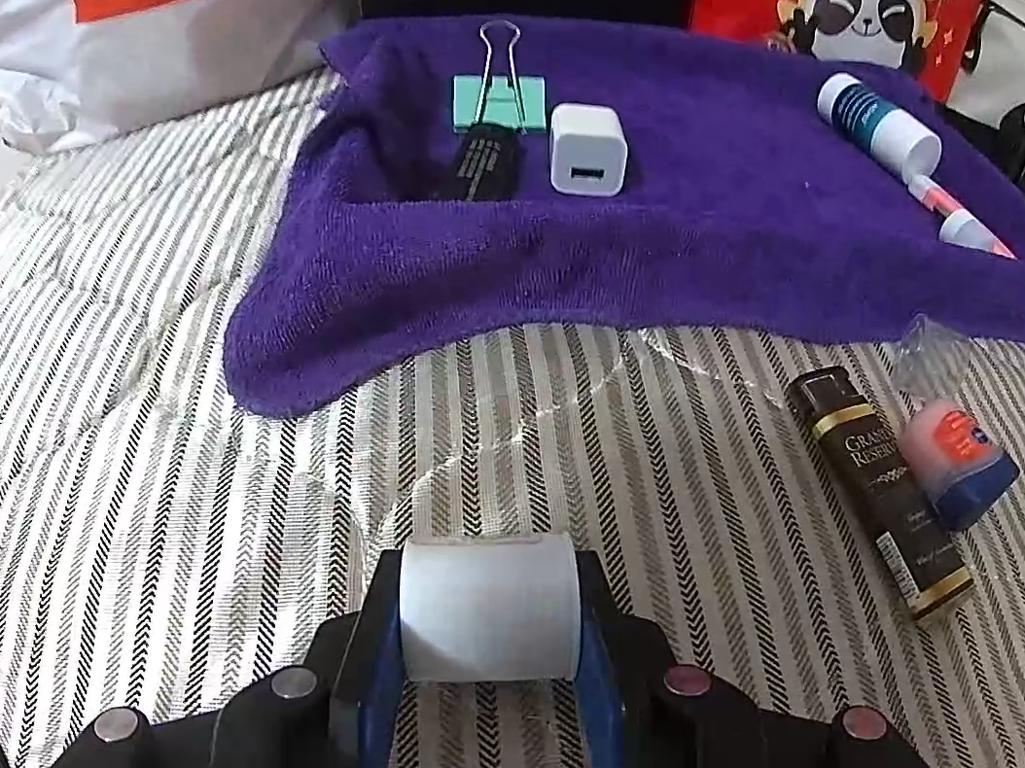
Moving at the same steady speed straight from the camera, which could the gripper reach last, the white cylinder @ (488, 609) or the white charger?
the white charger

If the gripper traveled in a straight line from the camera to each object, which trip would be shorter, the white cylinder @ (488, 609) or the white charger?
the white cylinder

